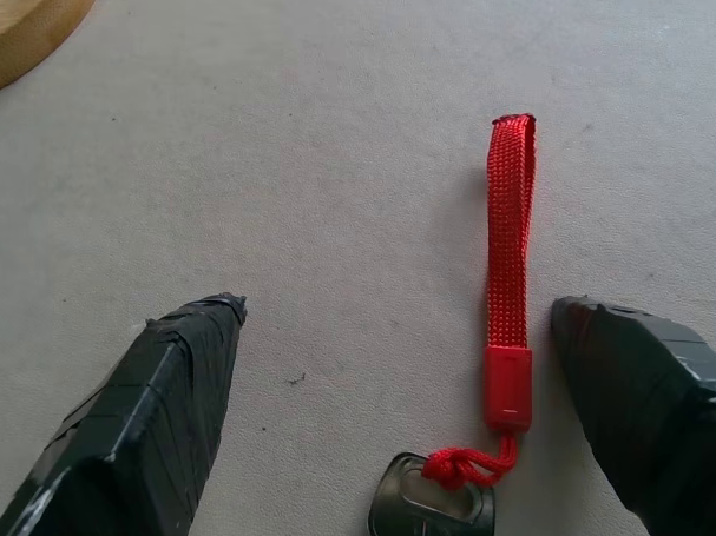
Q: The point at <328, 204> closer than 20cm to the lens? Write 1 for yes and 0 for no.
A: 1
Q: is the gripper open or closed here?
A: it's open
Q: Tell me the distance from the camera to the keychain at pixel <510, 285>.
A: 10.2cm
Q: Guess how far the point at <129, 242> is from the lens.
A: 11.9cm
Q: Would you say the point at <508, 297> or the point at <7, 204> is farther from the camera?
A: the point at <7, 204>
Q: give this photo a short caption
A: red strap between gripper fingers
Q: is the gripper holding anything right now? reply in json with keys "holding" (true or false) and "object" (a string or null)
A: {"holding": false, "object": null}
